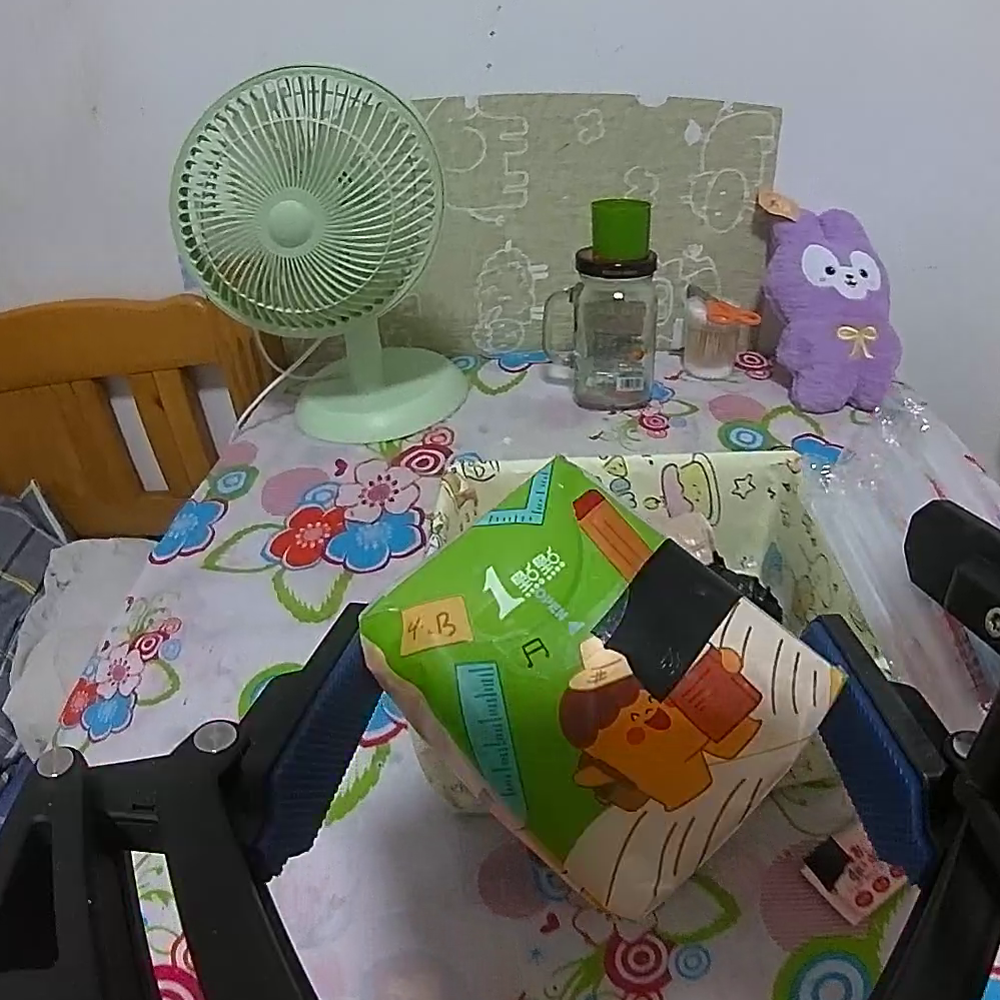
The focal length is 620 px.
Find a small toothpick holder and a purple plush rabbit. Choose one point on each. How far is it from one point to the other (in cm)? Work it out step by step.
Small toothpick holder: pixel (710, 340), depth ~ 60.3 cm
Purple plush rabbit: pixel (835, 310), depth ~ 54.9 cm
Offset across the image ~ 11.8 cm
Depth offset = 60.3 - 54.9 = 5.4 cm
Distance = sqrt(offset across the image**2 + depth offset**2) = sqrt(11.8**2 + 5.4**2) = 13.0 cm
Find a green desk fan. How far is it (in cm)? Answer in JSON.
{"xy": [314, 230], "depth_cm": 37.7}
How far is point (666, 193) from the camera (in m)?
0.60
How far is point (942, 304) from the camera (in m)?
0.68
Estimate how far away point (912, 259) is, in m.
0.65
